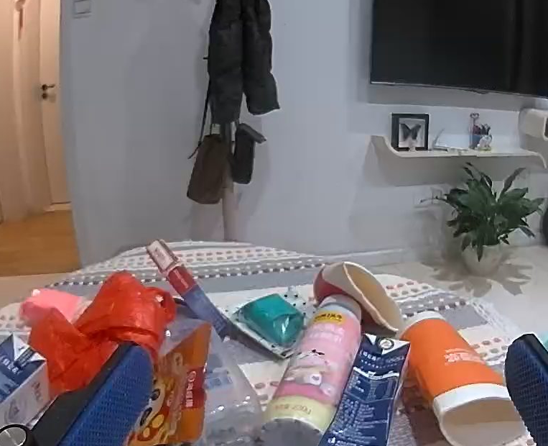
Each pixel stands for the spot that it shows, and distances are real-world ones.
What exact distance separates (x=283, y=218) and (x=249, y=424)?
178.0cm

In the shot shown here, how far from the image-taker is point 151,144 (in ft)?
6.038

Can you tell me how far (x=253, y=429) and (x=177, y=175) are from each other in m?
1.710

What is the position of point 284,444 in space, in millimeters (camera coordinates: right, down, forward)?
(4, 140, 256)

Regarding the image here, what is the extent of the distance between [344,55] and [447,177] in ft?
2.688

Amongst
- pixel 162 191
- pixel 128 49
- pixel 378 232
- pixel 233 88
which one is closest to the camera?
pixel 233 88

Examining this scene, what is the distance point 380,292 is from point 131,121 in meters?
1.652

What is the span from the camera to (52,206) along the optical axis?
3.216 metres

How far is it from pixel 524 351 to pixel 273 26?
1.871 m

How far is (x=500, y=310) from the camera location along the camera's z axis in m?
1.706

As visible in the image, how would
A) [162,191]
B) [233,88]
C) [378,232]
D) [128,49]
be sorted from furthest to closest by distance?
1. [378,232]
2. [162,191]
3. [128,49]
4. [233,88]

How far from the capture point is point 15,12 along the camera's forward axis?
2.602m

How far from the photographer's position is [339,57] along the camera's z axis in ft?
6.038

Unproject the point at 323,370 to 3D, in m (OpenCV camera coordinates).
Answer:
(0.033, 0.102, 0.292)

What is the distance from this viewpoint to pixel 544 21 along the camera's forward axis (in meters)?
1.848

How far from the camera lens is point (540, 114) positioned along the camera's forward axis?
1984 mm

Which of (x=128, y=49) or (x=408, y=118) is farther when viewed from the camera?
(x=408, y=118)

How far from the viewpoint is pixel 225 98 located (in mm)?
1400

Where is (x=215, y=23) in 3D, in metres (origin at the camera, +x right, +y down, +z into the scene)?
(-0.207, -0.650, 1.342)

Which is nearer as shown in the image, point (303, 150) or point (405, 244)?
point (303, 150)

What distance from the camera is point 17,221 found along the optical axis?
9.650ft

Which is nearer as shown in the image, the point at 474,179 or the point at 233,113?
the point at 233,113

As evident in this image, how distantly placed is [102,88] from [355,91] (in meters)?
1.117
